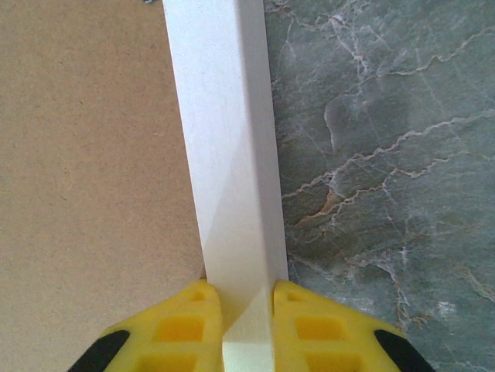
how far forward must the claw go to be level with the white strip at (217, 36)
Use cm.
1.3 centimeters
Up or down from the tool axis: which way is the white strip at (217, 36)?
up
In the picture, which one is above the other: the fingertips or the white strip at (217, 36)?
the white strip at (217, 36)
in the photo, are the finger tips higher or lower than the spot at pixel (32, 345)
higher
